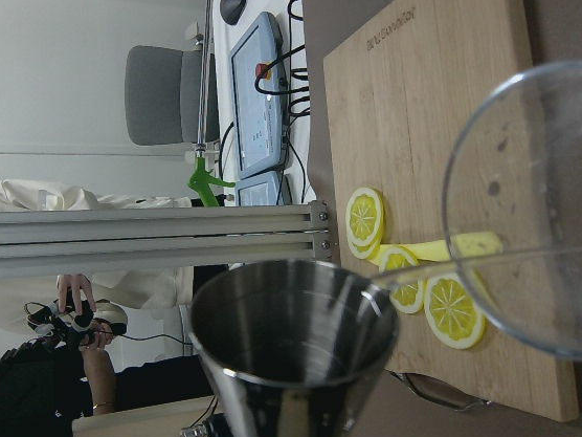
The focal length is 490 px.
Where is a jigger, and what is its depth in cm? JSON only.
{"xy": [293, 336], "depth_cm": 19.6}
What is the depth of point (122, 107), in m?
2.496
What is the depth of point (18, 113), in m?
2.320
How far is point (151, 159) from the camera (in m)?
2.541
